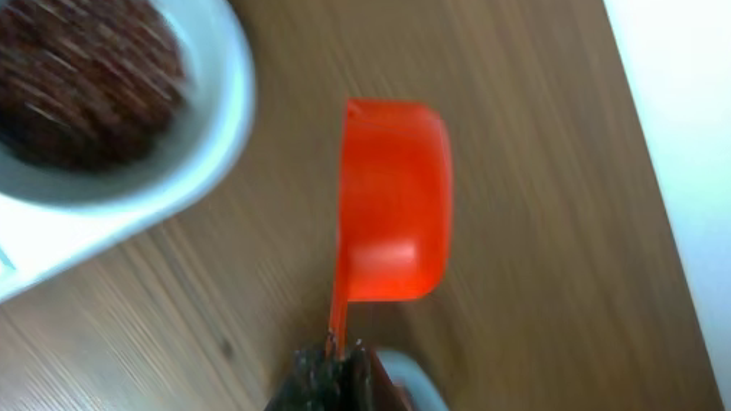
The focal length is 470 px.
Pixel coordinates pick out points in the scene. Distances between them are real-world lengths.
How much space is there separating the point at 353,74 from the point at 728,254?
15.40 inches

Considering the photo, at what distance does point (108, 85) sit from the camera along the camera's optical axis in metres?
0.215

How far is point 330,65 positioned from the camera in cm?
30.8

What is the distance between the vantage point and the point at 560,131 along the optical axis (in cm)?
40.1

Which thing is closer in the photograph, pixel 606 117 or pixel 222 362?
pixel 222 362

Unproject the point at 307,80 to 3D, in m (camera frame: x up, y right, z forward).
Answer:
(0.082, -0.038, 0.303)

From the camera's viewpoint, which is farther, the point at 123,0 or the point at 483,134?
the point at 483,134

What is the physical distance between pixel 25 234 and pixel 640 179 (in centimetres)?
48.9

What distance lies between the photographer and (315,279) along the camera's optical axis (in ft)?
1.070

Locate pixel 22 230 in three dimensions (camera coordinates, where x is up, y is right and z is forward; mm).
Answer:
(-13, -174, 228)

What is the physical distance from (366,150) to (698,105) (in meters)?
0.399

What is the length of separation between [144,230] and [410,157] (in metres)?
0.224

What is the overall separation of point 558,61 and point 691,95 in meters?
0.110

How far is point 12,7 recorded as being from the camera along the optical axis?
0.632 feet

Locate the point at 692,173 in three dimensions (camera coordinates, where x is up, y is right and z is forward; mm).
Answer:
(29, 291, 428)

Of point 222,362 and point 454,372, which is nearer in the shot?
point 222,362

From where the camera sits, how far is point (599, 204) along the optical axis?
1.423ft

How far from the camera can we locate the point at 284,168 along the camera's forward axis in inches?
12.01

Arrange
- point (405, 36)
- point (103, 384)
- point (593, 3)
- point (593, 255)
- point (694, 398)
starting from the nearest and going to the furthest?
point (103, 384)
point (405, 36)
point (593, 3)
point (593, 255)
point (694, 398)

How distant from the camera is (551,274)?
421 millimetres

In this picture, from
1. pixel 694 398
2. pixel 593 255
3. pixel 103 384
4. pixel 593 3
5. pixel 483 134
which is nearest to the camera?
pixel 103 384

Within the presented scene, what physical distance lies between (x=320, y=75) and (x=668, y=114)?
311 millimetres

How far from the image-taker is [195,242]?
0.287 metres
